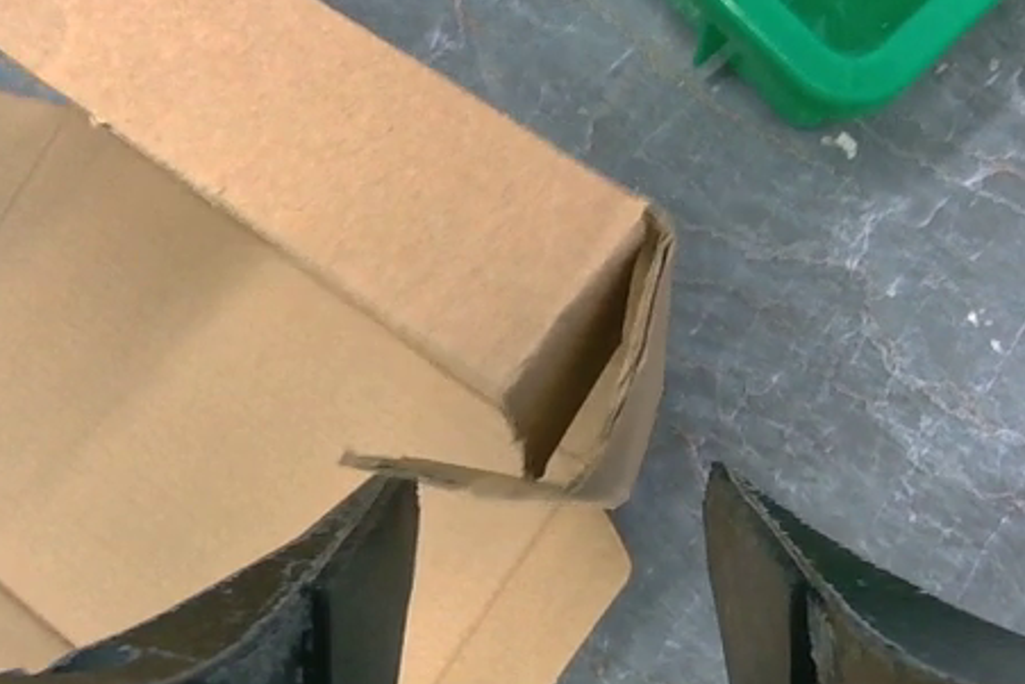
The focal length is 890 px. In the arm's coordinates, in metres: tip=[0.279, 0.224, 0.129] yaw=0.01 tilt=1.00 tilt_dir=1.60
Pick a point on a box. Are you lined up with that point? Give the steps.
Box: at (239, 280)
Spot straight below the gripper: (574, 487)
Offset right in the image ≈ -0.098 m
Offset up in the image ≈ 0.062 m
Image right, in the arm's axes = (cos(yaw), sin(yaw)) = (cos(0.01), sin(0.01)) = (1.000, 0.010)
Image up, in the arm's axes = (-sin(yaw), cos(yaw)) = (-0.010, 1.000)
Move = offset right × image right + offset up × image up = -0.098 × (1.000, 0.010) + 0.062 × (-0.010, 1.000) = (-0.099, 0.061) m
New position = tip + move = (0.279, 0.224) + (-0.099, 0.061) = (0.180, 0.285) m
Distance to move = √((-0.099)² + 0.061²) = 0.116 m
Lined up (within 0.02 m)? 0.116 ≥ 0.02, so no
